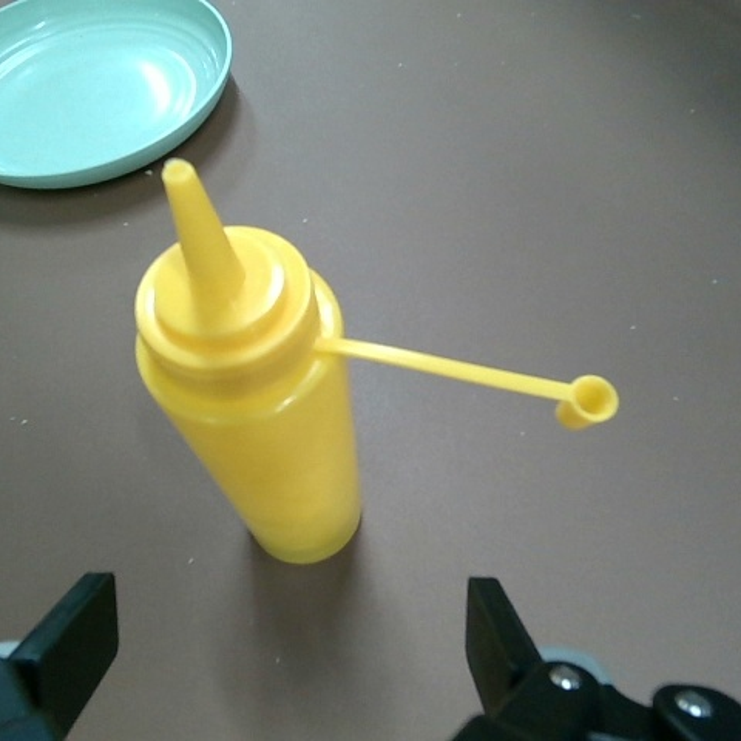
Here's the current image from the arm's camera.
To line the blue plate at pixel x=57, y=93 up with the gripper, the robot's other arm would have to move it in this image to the right.
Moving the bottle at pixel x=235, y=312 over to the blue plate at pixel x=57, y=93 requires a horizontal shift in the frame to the left.
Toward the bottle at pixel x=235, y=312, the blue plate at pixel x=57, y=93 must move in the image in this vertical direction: down.
